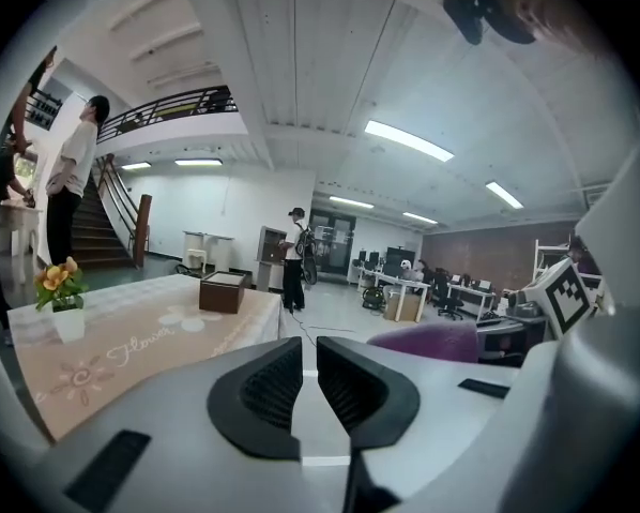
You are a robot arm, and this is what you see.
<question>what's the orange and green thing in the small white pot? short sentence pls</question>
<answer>It's a bunch of orange flowers with green leaves.</answer>
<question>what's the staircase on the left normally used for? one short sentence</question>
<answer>It's used for walking up and down between floors.</answer>
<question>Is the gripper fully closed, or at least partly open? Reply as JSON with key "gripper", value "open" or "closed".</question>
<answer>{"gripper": "open"}</answer>
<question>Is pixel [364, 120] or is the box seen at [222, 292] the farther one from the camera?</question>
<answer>pixel [364, 120]</answer>
